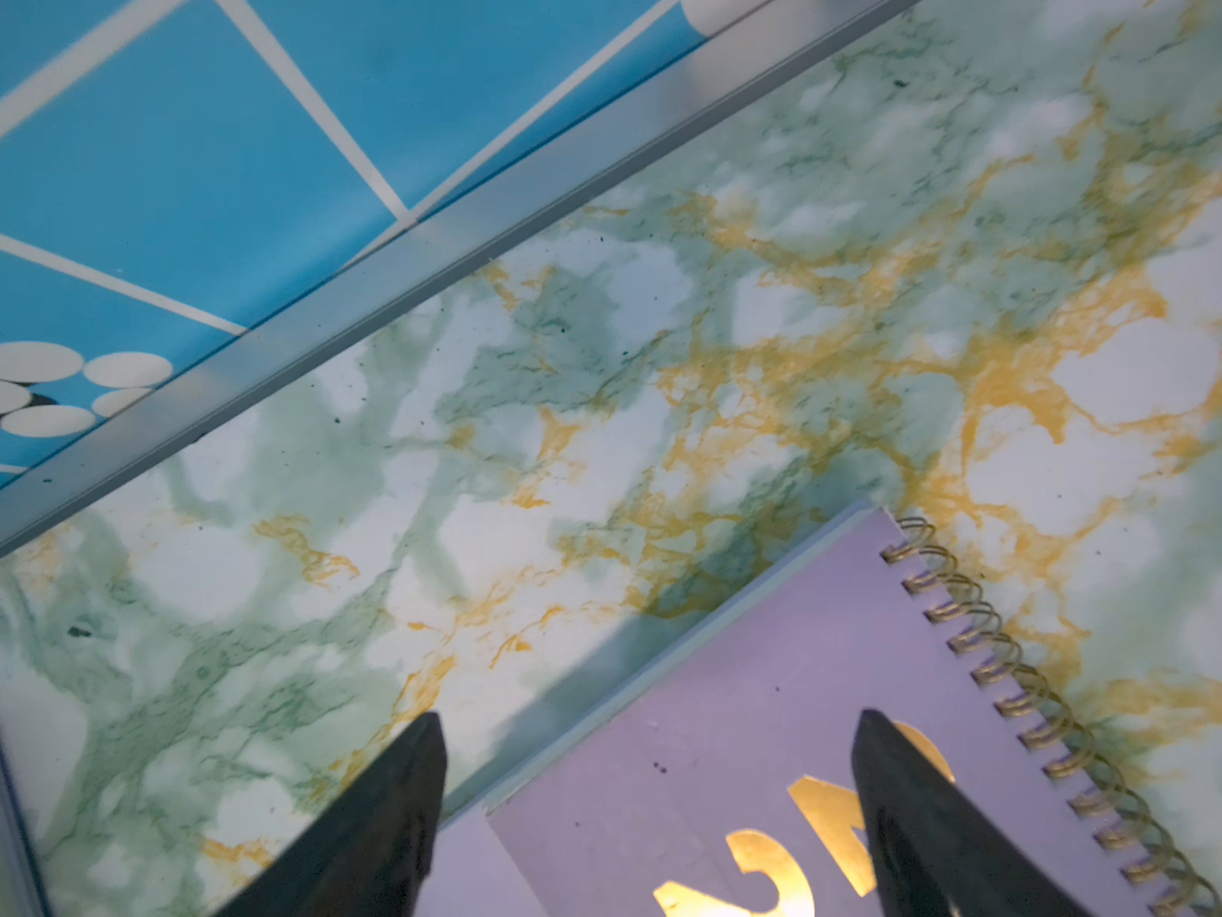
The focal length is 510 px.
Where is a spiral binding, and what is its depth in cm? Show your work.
Position in the image: (1138, 829)
Endpoints: (1025, 746), (1071, 710)
Span in the image = √((1071 − 1025)² + (746 − 710)²) = 58 px
Real span ≈ 1.5 cm
Distance from the camera = focal length × real span ÷ span in the image = 510 × 1.5 ÷ 58 = 13.2 cm
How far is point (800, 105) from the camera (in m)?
0.16
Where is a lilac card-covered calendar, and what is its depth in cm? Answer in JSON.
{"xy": [685, 810], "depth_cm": 14.5}
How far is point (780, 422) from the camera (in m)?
0.15
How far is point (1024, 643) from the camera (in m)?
0.14
